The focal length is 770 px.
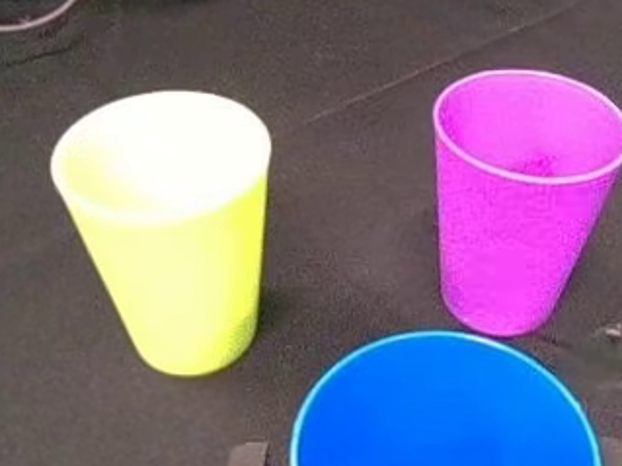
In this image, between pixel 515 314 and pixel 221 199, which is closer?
pixel 221 199

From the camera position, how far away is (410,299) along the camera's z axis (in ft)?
0.98

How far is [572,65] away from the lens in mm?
426

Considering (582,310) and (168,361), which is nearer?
(168,361)

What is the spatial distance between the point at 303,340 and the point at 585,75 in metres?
0.24

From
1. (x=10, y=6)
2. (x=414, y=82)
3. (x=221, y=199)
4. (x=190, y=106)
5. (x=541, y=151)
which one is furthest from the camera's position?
(x=10, y=6)

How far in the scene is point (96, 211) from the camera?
0.21m

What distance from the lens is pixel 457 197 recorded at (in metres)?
0.25

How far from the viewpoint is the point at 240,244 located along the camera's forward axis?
0.23 m

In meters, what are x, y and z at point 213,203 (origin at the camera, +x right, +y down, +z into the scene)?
(-0.026, -0.008, 0.213)

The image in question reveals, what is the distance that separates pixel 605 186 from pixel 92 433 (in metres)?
0.18

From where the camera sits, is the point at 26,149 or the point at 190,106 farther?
the point at 26,149

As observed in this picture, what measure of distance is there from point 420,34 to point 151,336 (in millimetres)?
275

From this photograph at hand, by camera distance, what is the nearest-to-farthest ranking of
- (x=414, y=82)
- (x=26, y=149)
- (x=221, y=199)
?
(x=221, y=199)
(x=26, y=149)
(x=414, y=82)

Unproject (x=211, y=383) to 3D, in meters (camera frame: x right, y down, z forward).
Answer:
(-0.034, 0.052, 0.271)

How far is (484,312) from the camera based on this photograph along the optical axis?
0.28 metres

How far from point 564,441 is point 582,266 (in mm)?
155

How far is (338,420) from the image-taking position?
7.13 inches

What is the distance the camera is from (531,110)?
0.27 m

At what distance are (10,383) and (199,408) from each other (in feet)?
0.22

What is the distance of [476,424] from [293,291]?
123 mm

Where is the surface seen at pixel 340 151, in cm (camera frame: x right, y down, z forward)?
(1.4, -3.9, 36.8)

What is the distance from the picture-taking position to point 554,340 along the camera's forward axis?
0.919ft
